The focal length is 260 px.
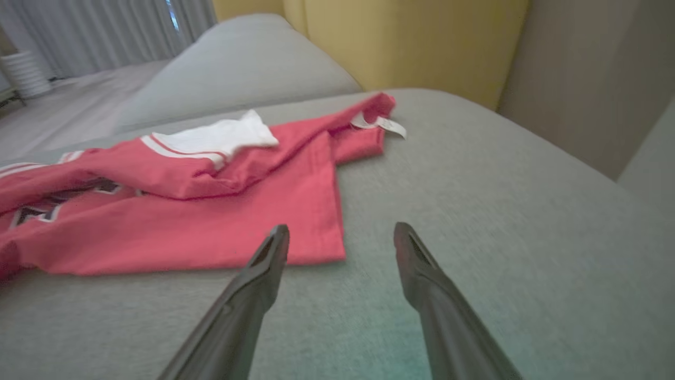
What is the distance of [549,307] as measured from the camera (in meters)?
0.14

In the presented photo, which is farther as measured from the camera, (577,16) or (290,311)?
(577,16)

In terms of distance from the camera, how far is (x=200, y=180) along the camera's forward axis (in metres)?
0.19

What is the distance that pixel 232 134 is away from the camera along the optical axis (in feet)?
0.85

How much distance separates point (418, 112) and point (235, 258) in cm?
28.4

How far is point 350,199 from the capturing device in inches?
7.97

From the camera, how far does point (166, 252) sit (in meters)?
0.16

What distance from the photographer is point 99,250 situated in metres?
0.16

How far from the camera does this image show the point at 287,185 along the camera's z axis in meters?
0.21

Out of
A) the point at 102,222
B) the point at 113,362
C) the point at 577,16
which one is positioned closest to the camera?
the point at 113,362

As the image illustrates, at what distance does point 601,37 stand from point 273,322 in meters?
0.64

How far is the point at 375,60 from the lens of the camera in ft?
1.82

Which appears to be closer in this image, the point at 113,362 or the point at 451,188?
the point at 113,362

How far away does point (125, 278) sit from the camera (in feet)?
0.52

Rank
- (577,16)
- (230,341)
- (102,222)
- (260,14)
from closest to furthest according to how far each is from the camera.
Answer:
1. (230,341)
2. (102,222)
3. (577,16)
4. (260,14)

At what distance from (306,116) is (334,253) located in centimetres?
23.5

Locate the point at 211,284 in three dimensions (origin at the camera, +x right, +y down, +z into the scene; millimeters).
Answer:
(-76, 44, 155)

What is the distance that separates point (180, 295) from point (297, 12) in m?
1.72

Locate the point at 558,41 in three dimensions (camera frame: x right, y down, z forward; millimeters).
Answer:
(417, -321, 470)

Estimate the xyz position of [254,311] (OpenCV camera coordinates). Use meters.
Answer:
(-0.024, 0.029, 0.075)

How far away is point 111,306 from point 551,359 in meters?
0.24

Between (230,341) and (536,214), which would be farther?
(536,214)

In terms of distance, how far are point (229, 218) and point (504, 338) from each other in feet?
0.60
